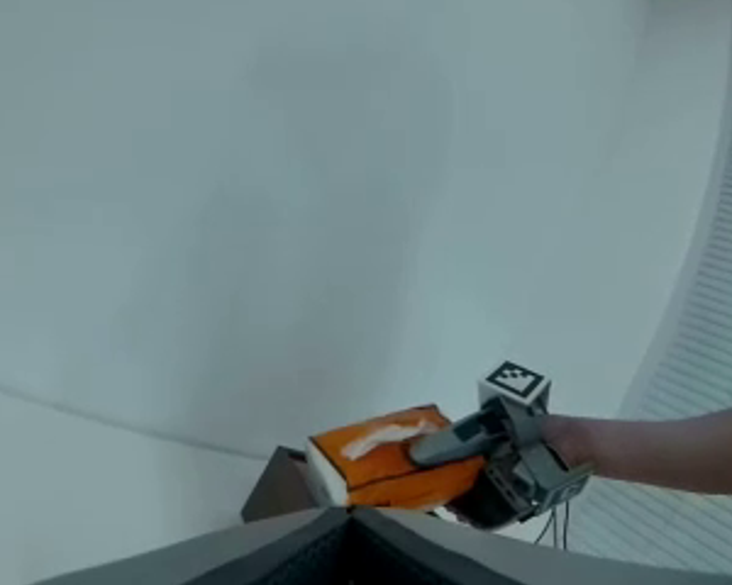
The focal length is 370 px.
Query: Find the distance between the spot at pixel [574, 359] and the camera.
Result: 0.708 metres from the camera.
Query: Who's closer to the camera, the spot at pixel [306, 57] or the spot at pixel [372, 327]?
Result: The spot at pixel [306, 57].
Query: What's the depth to the spot at pixel [355, 59]?
Result: 0.429 metres, roughly.
